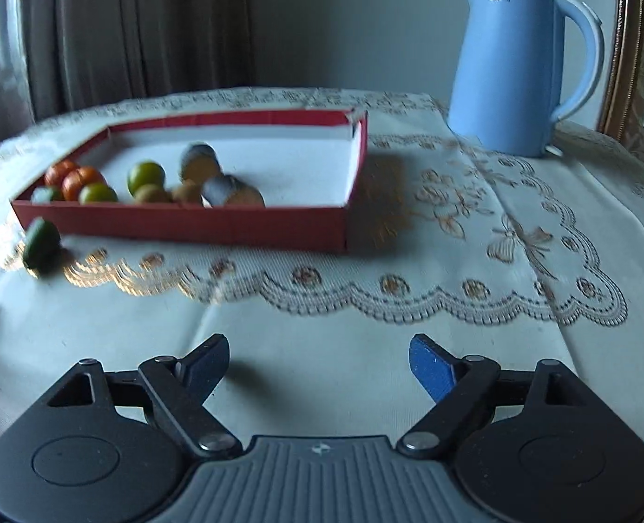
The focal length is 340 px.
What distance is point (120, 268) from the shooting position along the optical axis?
21.0cm

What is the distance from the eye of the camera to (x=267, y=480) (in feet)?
0.156

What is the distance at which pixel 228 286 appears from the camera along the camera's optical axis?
201 millimetres

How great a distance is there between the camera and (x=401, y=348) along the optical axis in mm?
170

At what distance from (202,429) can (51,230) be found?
244 millimetres

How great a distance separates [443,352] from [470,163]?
294 mm

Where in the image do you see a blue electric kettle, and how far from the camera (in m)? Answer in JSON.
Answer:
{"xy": [518, 68], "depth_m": 0.319}

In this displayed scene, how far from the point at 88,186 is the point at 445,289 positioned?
28.9 cm

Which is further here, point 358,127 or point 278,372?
point 358,127

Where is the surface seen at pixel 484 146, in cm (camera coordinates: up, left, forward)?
(14.6, -20.7, 39.1)

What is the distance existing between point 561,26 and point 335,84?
36.72 inches

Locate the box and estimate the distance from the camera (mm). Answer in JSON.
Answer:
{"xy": [184, 226], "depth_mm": 217}

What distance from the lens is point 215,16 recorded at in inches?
38.65

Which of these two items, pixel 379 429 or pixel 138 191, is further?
pixel 138 191

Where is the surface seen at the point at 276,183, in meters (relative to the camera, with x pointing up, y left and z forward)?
(0.067, 0.039, 0.291)

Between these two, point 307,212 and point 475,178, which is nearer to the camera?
point 307,212

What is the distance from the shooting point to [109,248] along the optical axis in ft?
0.743

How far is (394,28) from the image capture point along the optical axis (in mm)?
898

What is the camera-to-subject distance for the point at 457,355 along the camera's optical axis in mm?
165
